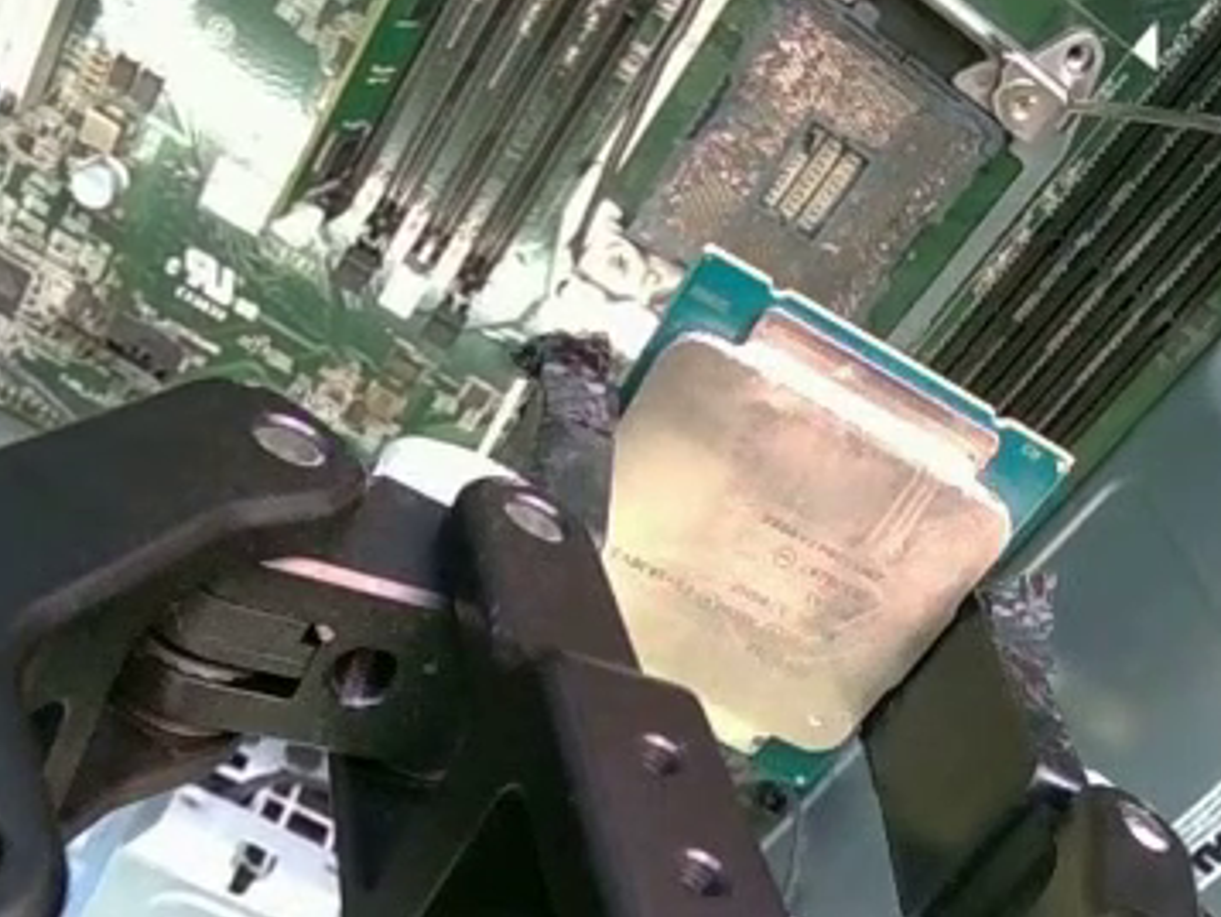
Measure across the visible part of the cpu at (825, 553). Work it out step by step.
Actual size ≈ 4.2 cm
Edges: (616, 421), (942, 628)
Apparent size = √((942 − 616)² + (628 − 421)²) = 386 px
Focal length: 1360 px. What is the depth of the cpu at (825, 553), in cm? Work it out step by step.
Depth = focal length × actual size / apparent size = 1360 × 4.2 / 386 = 14.8 cm
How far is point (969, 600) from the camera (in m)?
0.149
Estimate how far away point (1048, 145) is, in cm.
26.3
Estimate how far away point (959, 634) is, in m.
0.149
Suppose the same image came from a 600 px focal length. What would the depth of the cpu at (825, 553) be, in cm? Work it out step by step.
Depth = focal length × actual size / apparent size = 600 × 4.2 / 386 = 6.5 cm
